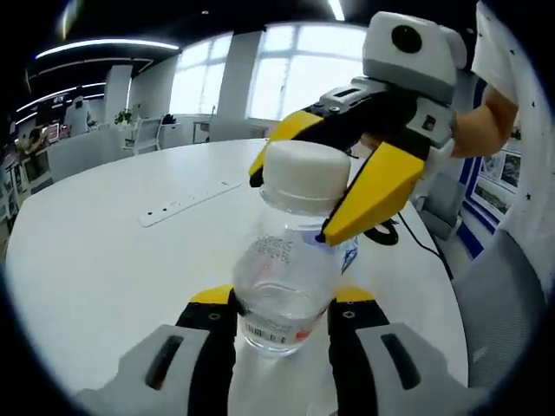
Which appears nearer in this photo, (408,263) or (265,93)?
(408,263)

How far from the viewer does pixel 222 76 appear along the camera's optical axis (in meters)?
2.532

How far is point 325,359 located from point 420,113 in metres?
0.220

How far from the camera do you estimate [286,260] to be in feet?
0.230

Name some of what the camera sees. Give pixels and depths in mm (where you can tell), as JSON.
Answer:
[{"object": "white cap", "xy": [306, 172], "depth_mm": 58}, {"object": "clear plastic bottle", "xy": [284, 279]}, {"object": "round puck", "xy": [382, 234], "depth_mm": 349}, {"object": "white power strip", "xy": [180, 201], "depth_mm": 354}, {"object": "white table", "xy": [95, 260]}]

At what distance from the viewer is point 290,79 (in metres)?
2.205

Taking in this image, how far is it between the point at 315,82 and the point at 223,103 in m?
1.606

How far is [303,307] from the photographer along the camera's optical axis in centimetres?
7.5

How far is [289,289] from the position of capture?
0.236 ft

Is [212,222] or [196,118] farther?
[196,118]

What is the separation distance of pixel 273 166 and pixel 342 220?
30mm

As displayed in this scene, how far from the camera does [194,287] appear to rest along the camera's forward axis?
0.604ft

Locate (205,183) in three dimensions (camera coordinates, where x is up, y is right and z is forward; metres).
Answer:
(0.061, -0.212, 0.463)

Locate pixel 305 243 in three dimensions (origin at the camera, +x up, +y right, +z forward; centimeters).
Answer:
(-1.5, 0.9, 6.9)

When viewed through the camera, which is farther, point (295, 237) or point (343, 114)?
point (343, 114)

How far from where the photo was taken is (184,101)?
307.4 cm

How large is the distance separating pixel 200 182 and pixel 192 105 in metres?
3.640

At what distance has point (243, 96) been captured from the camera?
253.1 centimetres
